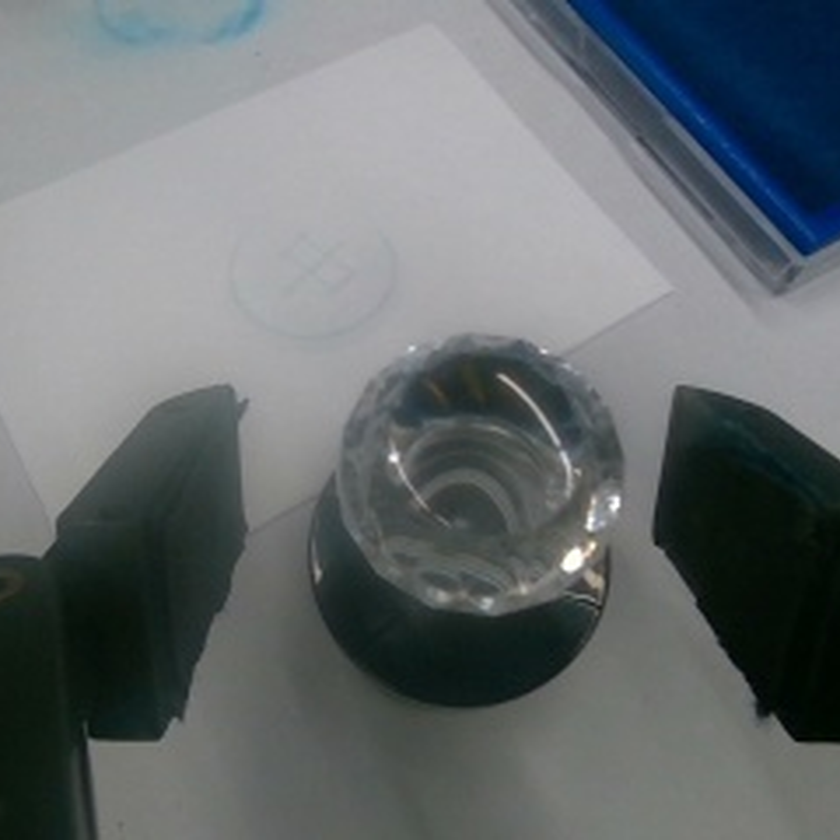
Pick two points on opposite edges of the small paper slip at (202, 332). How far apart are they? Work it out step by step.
Actual size ~ 14.7 cm
Edge pixels: (3, 419), (564, 174)
Size in the image = sqrt((564 - 3)**2 + (419 - 174)**2) = 612 px
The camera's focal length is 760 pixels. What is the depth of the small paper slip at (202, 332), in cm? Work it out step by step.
Distance from the camera = focal length * actual size / size in the image = 760 * 14.7 / 612 = 18.3 cm
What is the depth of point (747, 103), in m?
0.187
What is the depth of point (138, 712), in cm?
7.6
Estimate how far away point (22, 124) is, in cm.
19.8
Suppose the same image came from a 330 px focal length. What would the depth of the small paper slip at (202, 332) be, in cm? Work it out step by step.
Distance from the camera = focal length * actual size / size in the image = 330 * 14.7 / 612 = 7.9 cm
